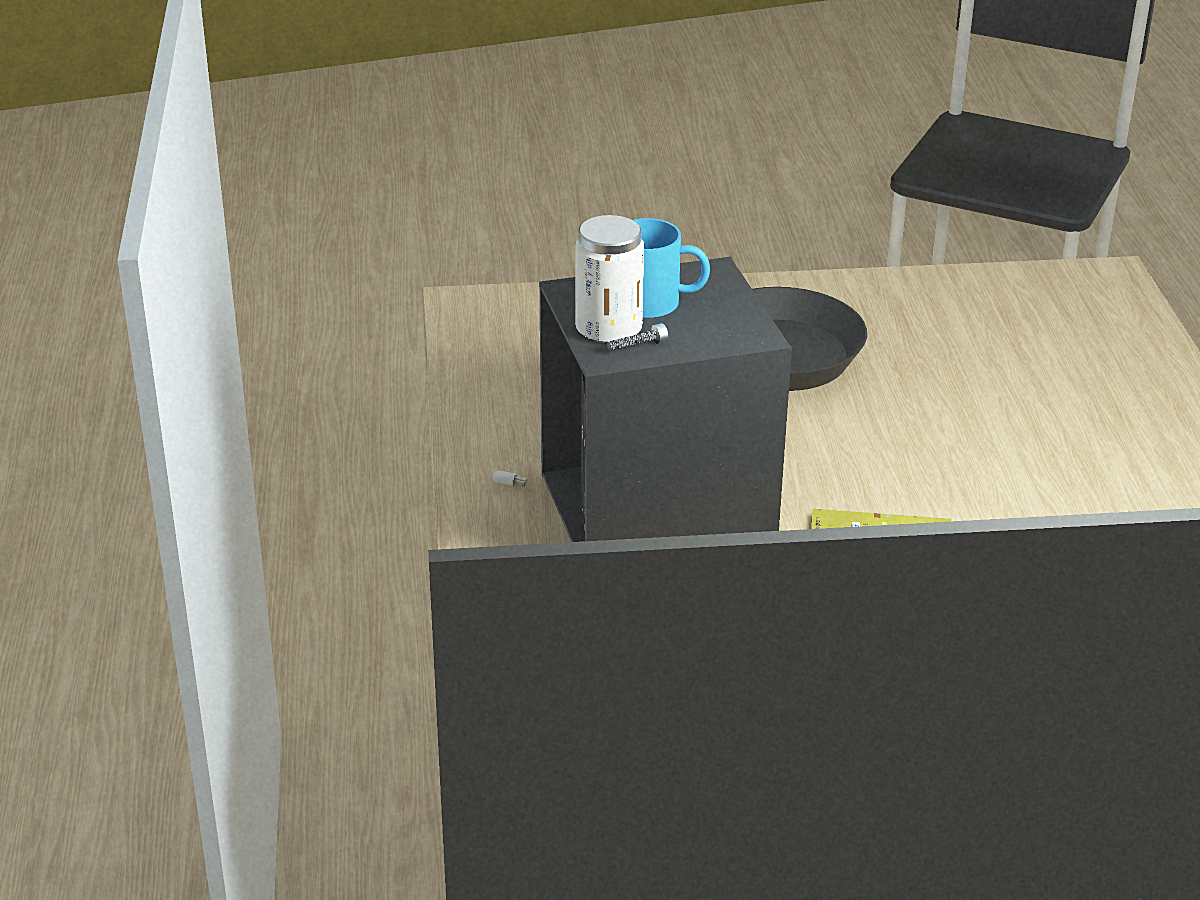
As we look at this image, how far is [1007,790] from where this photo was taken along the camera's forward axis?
228.3cm

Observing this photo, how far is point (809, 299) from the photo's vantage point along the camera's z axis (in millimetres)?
3013

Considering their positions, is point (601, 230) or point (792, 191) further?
point (792, 191)

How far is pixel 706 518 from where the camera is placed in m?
2.519

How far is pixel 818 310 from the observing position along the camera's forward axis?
9.865 feet

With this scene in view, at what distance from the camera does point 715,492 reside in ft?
8.202

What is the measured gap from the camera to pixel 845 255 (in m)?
5.052

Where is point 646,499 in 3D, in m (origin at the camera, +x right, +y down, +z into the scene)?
(0.057, 0.060, 2.477)

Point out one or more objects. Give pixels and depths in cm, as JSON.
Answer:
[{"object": "jar", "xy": [609, 278], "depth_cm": 235.8}]

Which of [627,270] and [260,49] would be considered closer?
[627,270]

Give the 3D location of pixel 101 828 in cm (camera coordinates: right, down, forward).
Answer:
(-83.6, 63.5, 341.3)

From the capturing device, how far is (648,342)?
241.7cm

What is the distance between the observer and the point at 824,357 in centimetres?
293.7

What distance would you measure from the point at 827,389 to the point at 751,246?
225.3 centimetres

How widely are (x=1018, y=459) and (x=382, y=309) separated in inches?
93.42

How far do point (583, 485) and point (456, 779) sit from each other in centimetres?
50.6

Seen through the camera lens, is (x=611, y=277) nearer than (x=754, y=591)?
No

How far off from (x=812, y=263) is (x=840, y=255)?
0.275 feet
